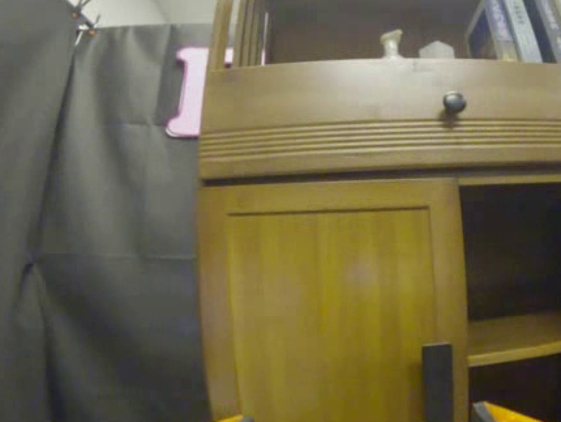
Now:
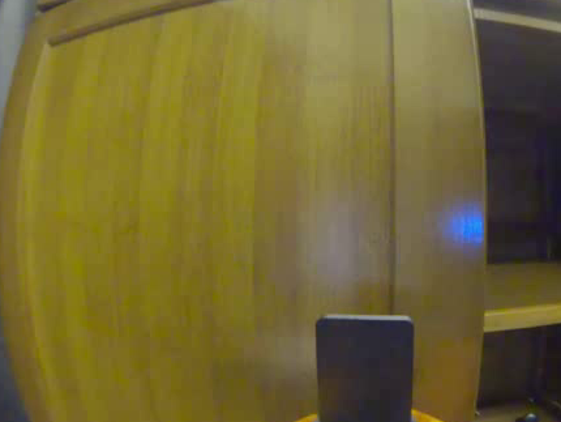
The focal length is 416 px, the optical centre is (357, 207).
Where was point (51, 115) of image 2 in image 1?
[244, 255]
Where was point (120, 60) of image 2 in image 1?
[290, 228]
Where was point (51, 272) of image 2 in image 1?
[253, 342]
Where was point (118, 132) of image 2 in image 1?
[297, 269]
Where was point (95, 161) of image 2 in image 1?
[284, 284]
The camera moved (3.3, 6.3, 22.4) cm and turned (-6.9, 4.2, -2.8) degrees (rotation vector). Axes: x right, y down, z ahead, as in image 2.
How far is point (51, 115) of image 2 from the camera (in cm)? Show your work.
Match in image 1: (244, 255)
Lens distortion: too large to triangulate
Estimated depth ≈ 19.9 cm
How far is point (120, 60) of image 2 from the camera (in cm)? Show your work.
Match in image 1: (290, 228)
Lens distortion: too large to triangulate
Estimated depth ≈ 19.4 cm
